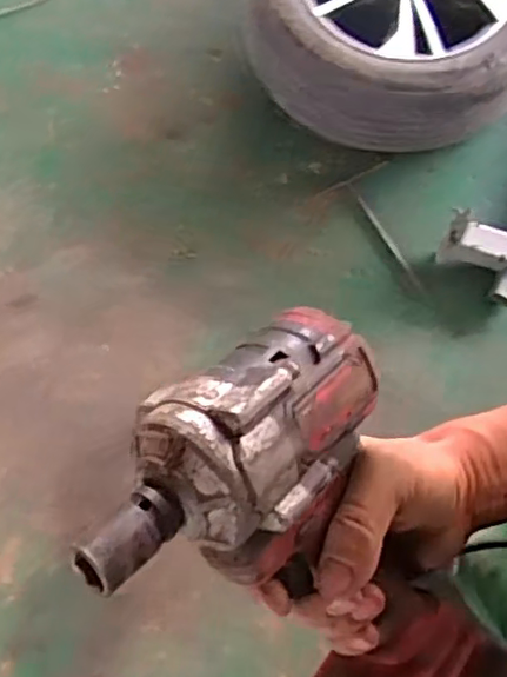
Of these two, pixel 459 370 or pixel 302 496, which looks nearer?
pixel 302 496

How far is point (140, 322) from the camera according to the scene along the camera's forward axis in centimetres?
142.3

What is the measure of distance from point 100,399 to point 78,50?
774mm

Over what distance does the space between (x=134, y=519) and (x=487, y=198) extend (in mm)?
1390

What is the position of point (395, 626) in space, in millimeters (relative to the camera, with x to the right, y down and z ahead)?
(70, 144, 391)

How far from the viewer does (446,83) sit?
1.399 meters

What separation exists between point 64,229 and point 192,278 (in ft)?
1.009

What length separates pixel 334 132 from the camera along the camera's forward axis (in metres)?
1.528

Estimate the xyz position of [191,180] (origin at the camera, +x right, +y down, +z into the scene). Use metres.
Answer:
(-0.132, -0.332, 1.534)

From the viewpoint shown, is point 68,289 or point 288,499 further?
point 68,289

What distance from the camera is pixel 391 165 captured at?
5.103ft

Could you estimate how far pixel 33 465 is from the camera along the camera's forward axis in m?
1.315

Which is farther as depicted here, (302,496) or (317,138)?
(317,138)

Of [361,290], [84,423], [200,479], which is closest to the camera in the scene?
[200,479]

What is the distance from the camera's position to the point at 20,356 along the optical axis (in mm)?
1407

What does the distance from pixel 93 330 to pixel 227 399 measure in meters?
1.157

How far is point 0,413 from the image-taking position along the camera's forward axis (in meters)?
1.315

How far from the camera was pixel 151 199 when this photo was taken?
5.041ft

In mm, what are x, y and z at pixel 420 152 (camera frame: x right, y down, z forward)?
(342, -385, 1552)

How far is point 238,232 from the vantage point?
1484 mm

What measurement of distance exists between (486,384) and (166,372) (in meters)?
0.619

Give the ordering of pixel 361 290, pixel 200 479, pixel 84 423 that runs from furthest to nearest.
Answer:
pixel 361 290 > pixel 84 423 > pixel 200 479

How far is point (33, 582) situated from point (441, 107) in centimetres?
111.0
